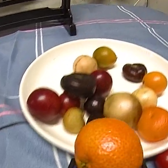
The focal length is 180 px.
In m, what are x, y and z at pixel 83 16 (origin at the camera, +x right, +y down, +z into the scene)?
(-0.006, -0.226, 0.552)

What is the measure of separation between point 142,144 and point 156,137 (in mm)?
22

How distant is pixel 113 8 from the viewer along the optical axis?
2.003 feet

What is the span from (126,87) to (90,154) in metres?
0.20

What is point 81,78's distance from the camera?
0.21 meters

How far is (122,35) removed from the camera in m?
0.44

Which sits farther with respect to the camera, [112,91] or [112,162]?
[112,91]

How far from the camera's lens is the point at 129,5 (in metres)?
0.66

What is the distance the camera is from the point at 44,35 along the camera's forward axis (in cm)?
45.3

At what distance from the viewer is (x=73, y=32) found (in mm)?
455

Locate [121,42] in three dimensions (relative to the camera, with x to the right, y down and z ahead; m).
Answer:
(0.072, -0.084, 0.342)

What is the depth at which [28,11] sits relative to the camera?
448 millimetres

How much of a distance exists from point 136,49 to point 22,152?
0.27 metres

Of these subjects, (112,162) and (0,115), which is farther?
(0,115)

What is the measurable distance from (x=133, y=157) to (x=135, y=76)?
205 millimetres

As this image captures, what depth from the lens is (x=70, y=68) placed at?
1.024 ft

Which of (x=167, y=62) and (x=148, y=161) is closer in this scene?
(x=148, y=161)

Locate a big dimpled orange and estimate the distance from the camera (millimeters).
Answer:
[109, 153], 86 millimeters
